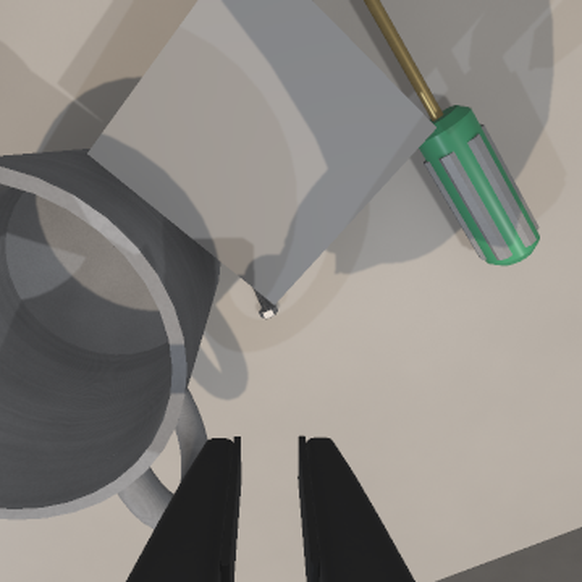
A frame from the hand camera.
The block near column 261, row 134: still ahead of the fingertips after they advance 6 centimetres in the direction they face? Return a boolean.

False

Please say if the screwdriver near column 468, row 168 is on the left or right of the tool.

right

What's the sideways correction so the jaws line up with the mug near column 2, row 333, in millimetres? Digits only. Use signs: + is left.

88

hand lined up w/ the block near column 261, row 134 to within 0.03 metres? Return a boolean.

False

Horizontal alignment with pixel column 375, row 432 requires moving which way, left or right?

right

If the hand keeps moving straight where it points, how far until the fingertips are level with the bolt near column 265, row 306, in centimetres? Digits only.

8.3

